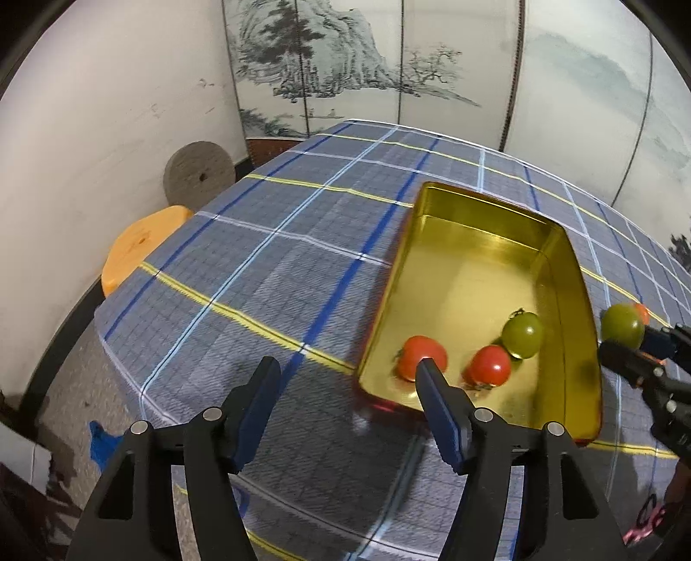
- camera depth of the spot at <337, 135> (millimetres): 493
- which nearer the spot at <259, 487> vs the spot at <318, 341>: spot at <259, 487>
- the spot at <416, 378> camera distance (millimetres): 109
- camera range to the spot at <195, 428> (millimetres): 63
